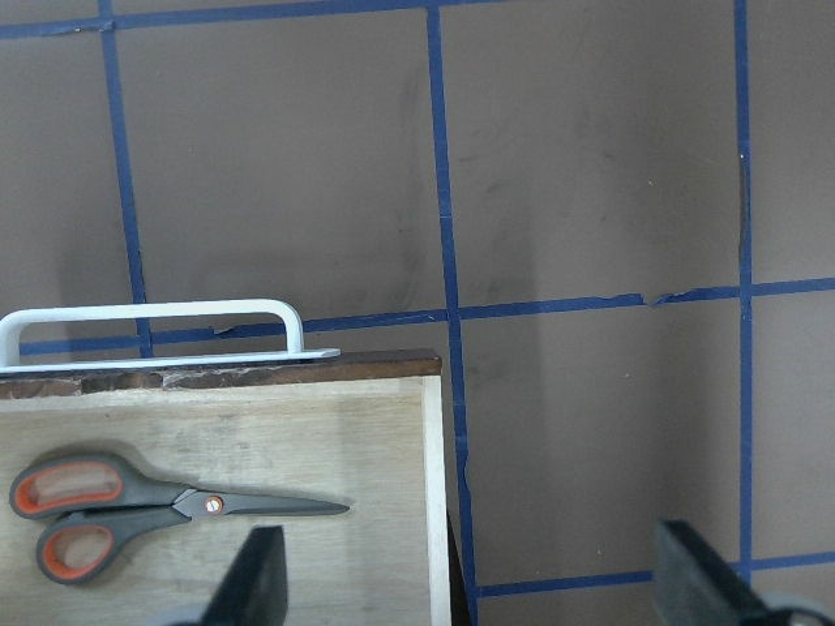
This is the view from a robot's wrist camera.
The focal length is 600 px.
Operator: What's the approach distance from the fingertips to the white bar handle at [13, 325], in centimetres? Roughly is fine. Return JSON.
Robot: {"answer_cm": 17}
